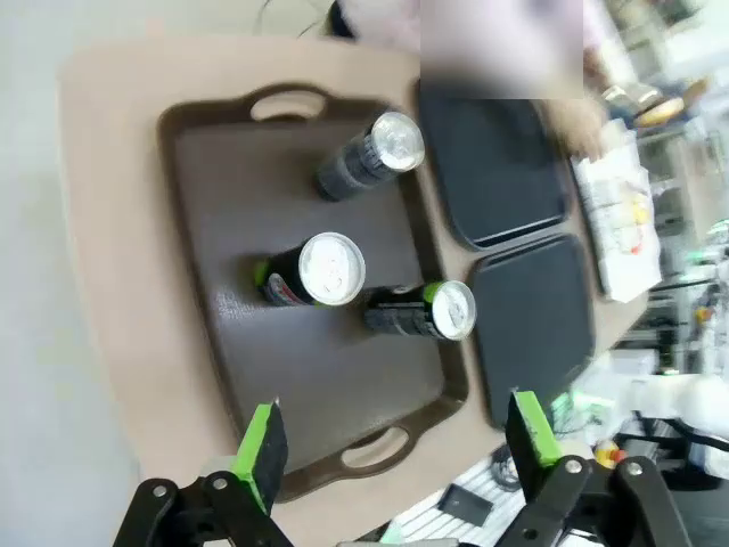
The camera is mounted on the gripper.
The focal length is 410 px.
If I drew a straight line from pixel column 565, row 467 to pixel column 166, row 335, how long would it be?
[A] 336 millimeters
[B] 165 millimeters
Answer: [A]
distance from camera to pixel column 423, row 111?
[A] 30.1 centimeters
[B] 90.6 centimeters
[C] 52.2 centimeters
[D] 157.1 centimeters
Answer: [C]
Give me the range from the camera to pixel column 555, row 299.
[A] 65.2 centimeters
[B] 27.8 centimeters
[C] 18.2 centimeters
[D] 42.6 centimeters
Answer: [A]
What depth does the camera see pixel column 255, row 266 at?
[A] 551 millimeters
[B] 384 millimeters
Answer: [B]
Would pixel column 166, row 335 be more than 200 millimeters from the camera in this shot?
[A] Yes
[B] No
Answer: [A]
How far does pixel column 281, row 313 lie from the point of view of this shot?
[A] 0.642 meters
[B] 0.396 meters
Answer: [B]
